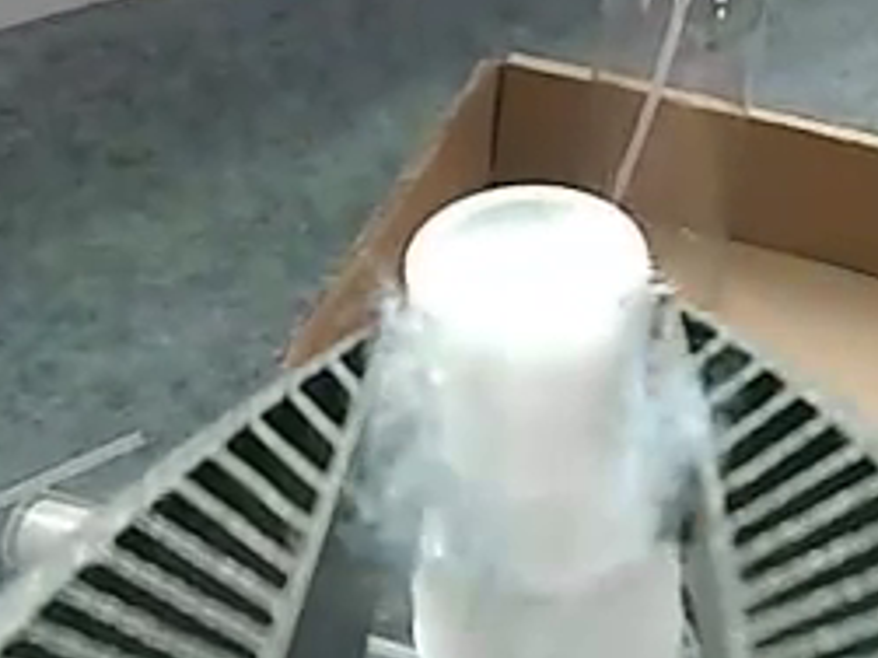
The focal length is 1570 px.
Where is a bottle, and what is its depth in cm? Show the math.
Position in the image: (683, 1)
Endpoints: (602, 20), (762, 43)
Apparent size = √((762 − 602)² + (43 − 20)²) = 162 px
Physical size ≈ 4.3 cm
Distance from the camera = focal length × physical size / apparent size = 1570 × 4.3 / 162 = 41.7 cm
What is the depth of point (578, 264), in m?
0.12
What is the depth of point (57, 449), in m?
0.37
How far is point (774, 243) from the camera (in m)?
0.46
